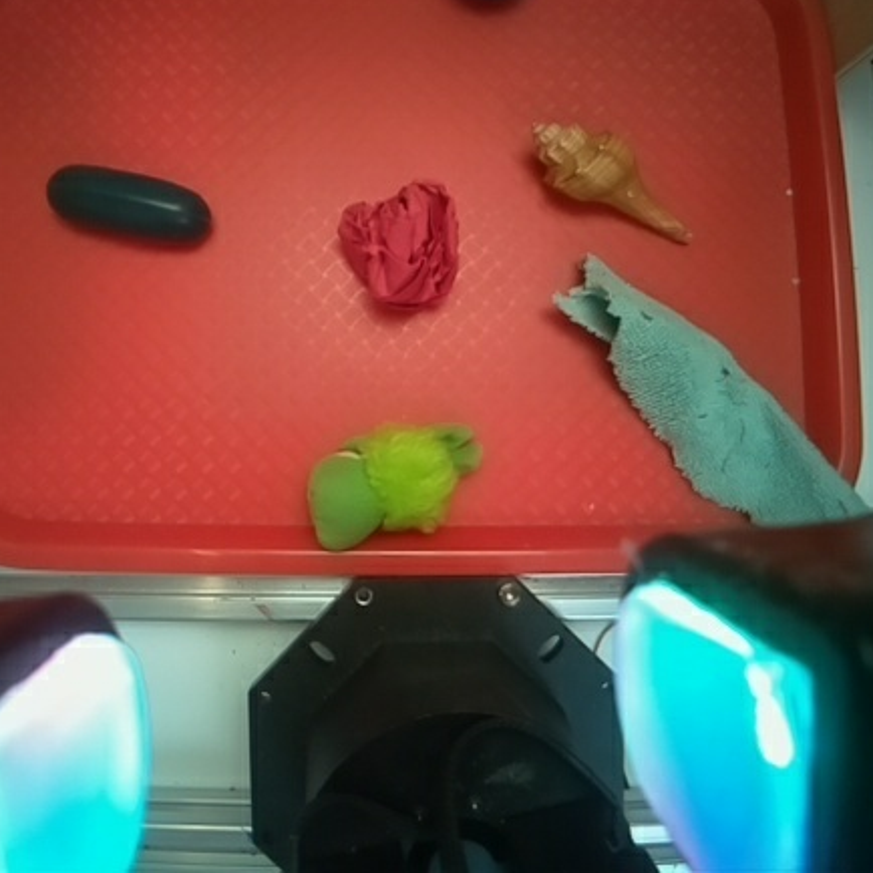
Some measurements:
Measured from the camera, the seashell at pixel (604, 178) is 28.3 centimeters away.
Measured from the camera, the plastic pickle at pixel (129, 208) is 27.5 centimeters away.
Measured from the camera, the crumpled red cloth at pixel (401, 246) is 27.4 centimeters away.
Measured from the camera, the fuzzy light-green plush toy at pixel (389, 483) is 25.5 centimeters away.
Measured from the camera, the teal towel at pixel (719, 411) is 27.8 centimeters away.
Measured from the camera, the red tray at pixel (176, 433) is 28.5 centimeters away.
